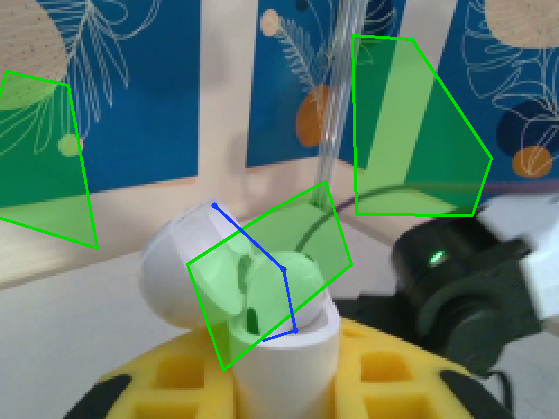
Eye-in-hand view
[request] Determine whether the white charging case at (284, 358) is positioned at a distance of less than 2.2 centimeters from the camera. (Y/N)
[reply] N
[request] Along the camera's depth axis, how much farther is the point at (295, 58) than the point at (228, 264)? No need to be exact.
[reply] 71 centimeters
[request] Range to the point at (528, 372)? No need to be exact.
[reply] 51 centimeters
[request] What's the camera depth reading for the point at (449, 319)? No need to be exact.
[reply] 18 centimeters
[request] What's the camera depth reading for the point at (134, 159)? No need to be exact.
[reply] 62 centimeters
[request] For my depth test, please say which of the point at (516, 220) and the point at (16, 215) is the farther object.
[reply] the point at (16, 215)
